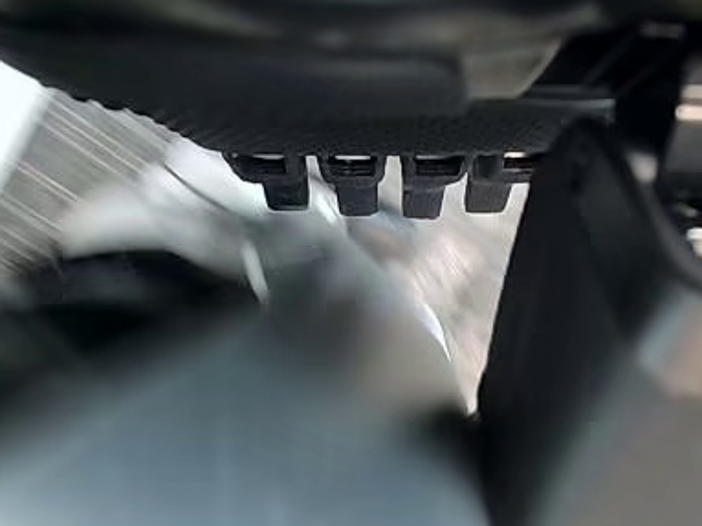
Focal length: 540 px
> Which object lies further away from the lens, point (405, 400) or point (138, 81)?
point (405, 400)
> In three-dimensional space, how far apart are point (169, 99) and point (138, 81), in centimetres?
0.4 centimetres
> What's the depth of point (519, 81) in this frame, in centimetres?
5.7 centimetres
